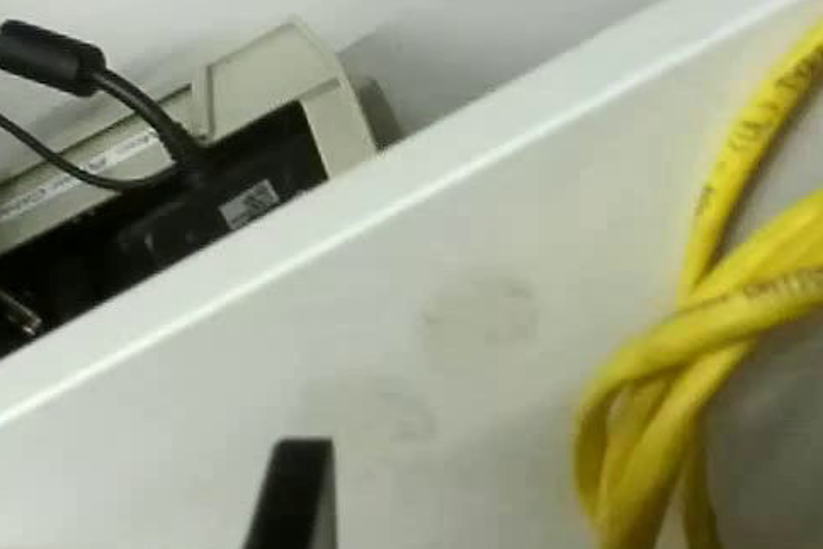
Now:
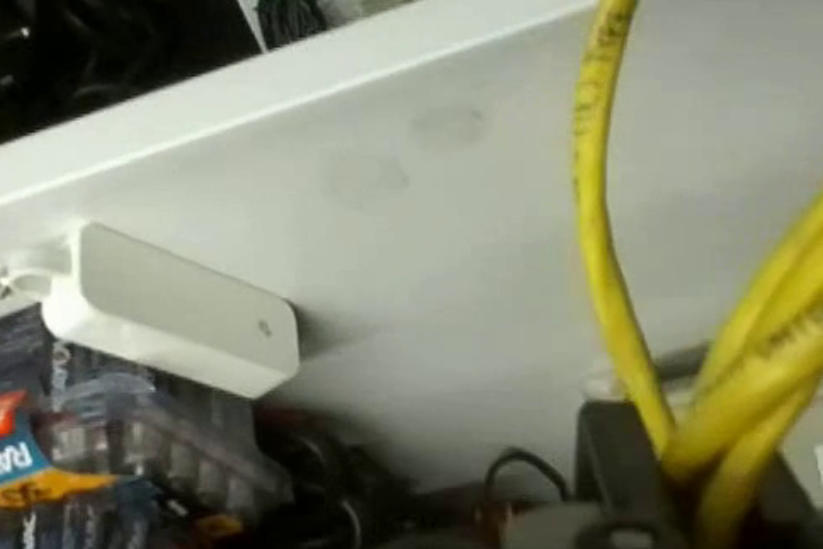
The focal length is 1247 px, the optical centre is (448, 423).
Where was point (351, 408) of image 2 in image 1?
out of view
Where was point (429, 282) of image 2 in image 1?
out of view
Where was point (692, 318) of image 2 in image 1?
out of view
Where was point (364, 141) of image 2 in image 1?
[356, 357]
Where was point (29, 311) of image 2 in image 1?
out of view
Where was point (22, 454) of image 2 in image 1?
out of view
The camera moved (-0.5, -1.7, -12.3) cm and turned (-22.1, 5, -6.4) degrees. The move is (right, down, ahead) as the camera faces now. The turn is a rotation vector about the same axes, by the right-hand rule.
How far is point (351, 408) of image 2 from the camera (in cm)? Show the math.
Same point in image 1: out of view, so can't triangulate
Depth by eye ~ 41.1 cm
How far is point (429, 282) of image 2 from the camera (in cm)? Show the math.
Same point in image 1: out of view, so can't triangulate
Depth by eye ~ 34.8 cm
